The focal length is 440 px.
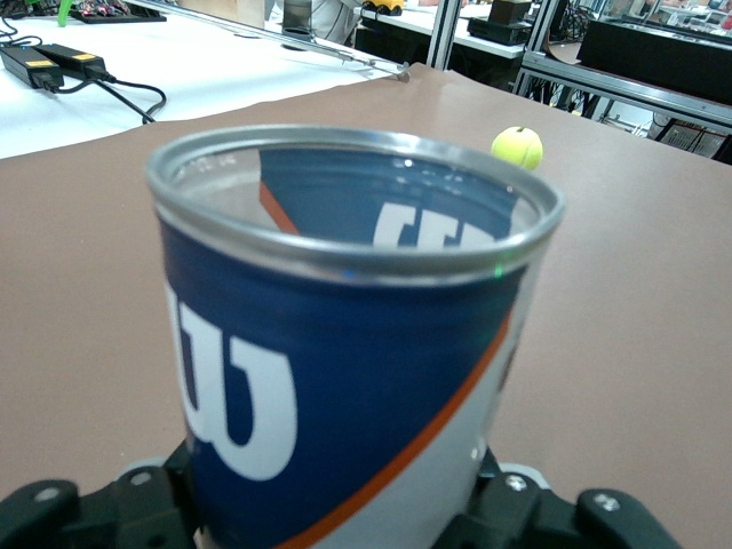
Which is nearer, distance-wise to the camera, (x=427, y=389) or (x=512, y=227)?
(x=427, y=389)

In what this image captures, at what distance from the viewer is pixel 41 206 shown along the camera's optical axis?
1.347 ft

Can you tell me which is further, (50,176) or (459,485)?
(50,176)

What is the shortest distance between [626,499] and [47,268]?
404 mm

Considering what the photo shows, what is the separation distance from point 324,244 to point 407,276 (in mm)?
14

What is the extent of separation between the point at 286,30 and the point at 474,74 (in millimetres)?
844

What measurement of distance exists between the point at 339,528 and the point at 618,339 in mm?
363

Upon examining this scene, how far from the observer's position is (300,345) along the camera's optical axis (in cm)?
7.5

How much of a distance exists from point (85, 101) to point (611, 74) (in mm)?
1430

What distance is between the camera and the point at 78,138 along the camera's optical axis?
1.770 feet

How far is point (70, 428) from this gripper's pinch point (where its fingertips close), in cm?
18.3

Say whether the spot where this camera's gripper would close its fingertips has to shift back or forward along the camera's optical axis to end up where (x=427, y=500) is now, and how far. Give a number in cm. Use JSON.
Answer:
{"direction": "back", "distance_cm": 7.0}

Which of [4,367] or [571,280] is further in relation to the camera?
[571,280]

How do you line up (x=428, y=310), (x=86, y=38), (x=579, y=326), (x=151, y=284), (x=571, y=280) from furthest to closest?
(x=86, y=38)
(x=571, y=280)
(x=579, y=326)
(x=151, y=284)
(x=428, y=310)

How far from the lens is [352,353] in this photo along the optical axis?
76 mm

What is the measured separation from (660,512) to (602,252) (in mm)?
299

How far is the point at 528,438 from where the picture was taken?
11.37 inches

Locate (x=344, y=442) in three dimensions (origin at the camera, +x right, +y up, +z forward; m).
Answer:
(-0.005, -0.030, 0.082)

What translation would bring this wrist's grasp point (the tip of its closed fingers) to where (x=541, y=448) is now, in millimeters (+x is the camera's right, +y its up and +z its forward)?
(121, -47, 120)

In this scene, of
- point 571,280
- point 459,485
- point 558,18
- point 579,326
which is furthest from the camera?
point 558,18

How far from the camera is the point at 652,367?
0.36 metres

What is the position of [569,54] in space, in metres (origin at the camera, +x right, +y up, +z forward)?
(0.695, 0.785, 1.531)

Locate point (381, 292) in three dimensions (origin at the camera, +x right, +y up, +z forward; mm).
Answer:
(2, -2, 71)

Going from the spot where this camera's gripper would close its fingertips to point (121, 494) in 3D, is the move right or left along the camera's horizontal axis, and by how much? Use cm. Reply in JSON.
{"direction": "left", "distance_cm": 4.8}

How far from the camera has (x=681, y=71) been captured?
1.28 m

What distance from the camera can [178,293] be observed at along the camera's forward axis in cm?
8.3

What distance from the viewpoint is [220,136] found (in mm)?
111
